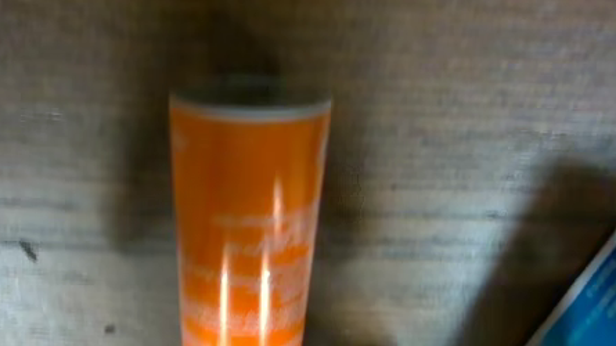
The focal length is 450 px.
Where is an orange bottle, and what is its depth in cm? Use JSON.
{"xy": [249, 128], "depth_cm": 6.9}
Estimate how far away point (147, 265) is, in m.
0.116
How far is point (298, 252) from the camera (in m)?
0.083
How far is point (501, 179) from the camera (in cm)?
10.1
